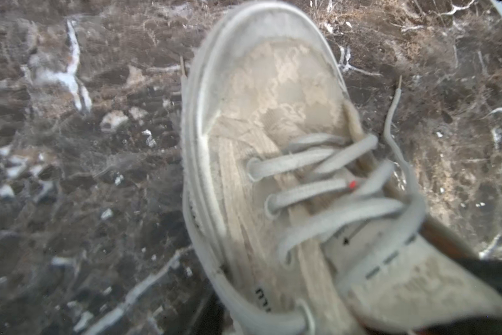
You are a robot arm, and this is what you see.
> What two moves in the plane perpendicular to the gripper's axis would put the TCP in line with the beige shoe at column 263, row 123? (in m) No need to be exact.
Left by 0.01 metres, up by 0.06 metres
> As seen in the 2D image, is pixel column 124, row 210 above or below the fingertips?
Above
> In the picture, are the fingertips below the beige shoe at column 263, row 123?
Yes
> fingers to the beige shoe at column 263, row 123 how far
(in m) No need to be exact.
Around 0.06 metres
